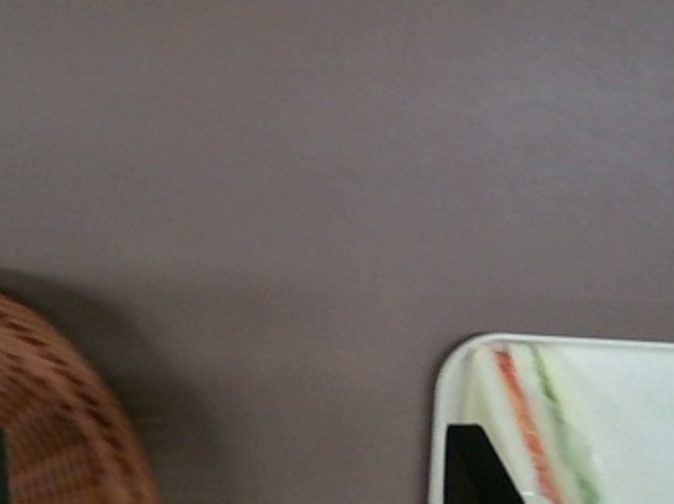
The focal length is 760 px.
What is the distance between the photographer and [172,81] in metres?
0.409

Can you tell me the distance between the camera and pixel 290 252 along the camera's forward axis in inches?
16.48

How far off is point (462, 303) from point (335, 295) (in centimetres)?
7.0

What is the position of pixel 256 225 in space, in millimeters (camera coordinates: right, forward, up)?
(-44, 417, 15)

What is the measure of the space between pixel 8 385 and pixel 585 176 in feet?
1.089

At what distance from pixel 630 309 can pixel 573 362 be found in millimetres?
43

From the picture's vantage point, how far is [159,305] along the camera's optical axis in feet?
1.375

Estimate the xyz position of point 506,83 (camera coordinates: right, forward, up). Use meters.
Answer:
(0.094, 0.413, 0.094)

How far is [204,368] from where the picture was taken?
0.423 m

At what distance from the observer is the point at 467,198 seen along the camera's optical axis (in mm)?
418

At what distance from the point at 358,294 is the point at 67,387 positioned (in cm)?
15.7

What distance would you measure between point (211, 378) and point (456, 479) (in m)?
0.296

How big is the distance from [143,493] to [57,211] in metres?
0.155

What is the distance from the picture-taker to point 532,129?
0.416m

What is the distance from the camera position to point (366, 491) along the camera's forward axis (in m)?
0.431

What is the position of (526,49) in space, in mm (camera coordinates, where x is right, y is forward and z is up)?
(105, 412, 112)

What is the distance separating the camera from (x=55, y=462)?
1.351 ft

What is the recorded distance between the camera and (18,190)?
16.21 inches
